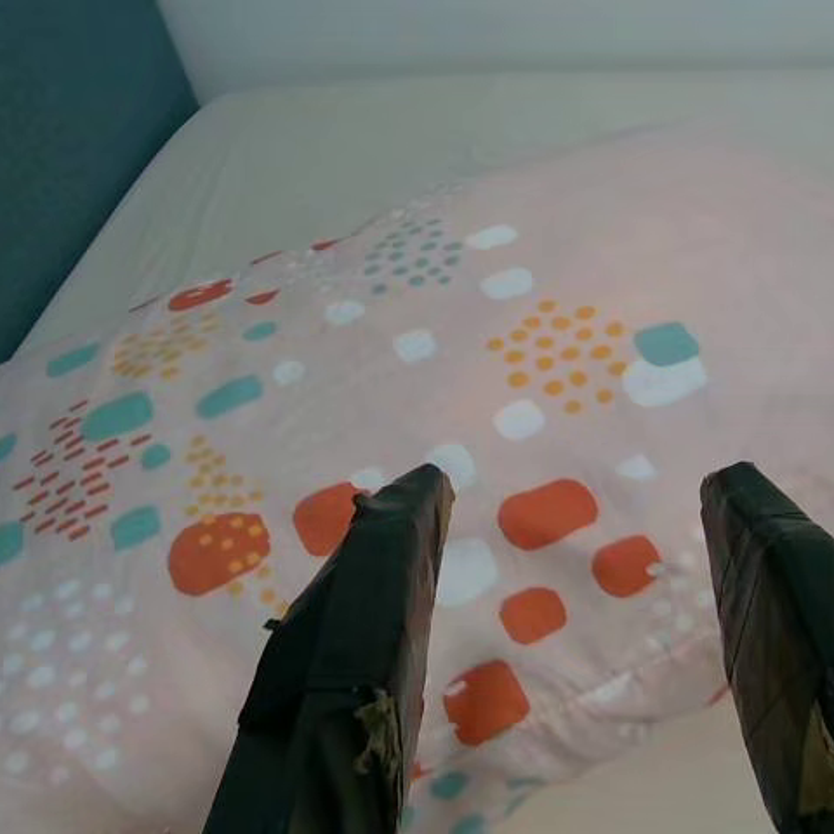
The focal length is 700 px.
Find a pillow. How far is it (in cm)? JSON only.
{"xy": [598, 325], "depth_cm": 29.5}
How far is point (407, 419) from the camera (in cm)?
27.4
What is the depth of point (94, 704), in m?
0.226
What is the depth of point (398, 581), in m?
0.074
